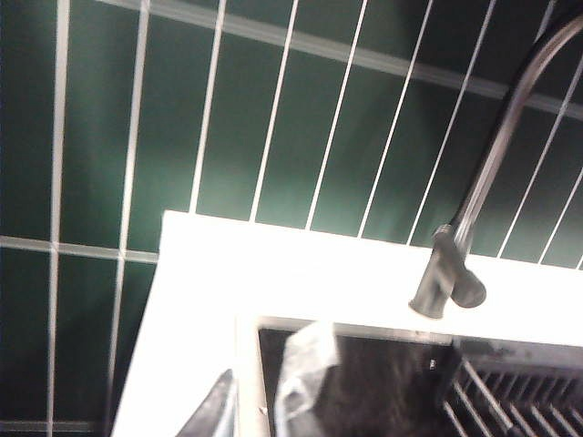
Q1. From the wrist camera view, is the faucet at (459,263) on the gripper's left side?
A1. no

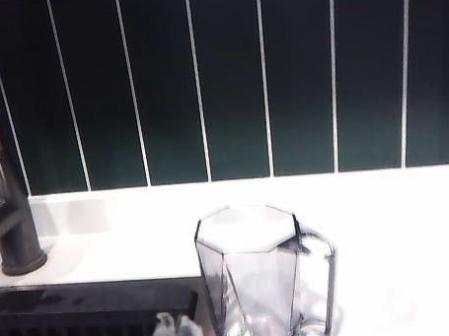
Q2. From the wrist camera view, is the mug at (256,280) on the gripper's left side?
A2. no

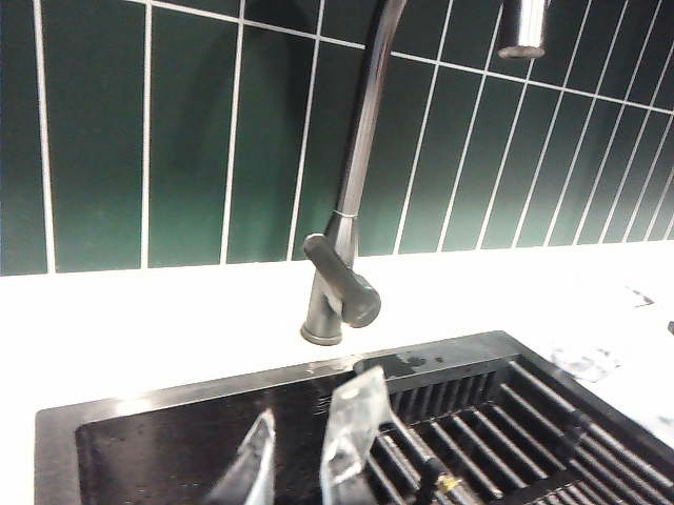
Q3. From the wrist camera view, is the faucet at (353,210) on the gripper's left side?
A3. no

